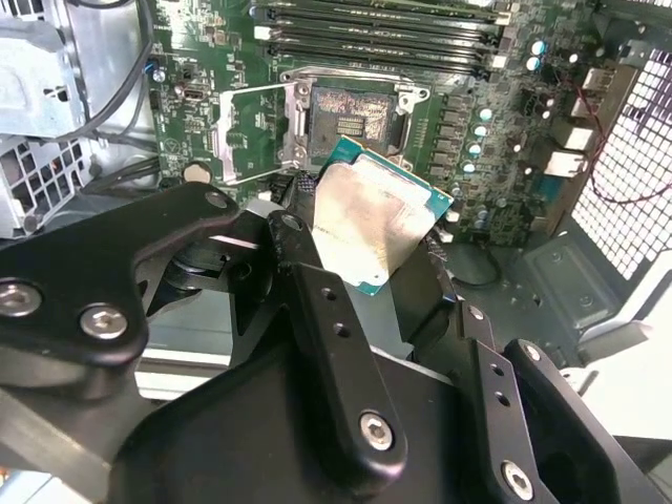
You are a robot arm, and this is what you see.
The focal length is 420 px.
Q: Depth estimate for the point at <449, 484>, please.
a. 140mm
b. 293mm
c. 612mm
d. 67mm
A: d
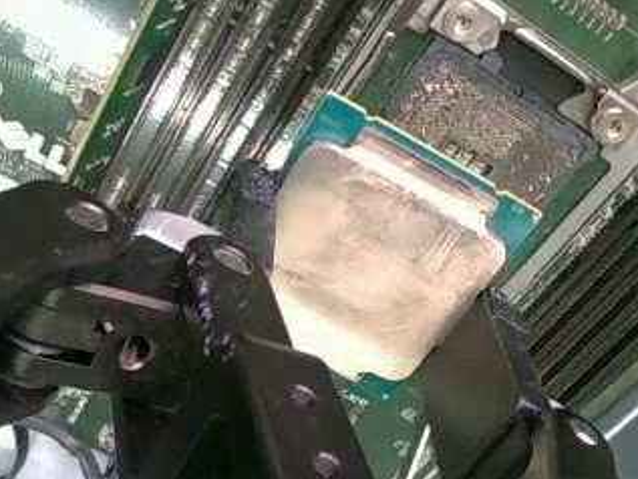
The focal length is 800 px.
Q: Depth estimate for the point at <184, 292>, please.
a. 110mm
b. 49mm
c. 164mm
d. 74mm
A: a
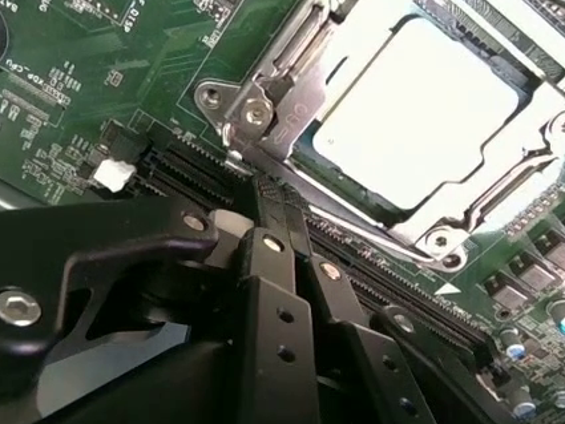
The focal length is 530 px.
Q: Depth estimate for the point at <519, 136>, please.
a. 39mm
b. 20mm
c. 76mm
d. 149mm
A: d
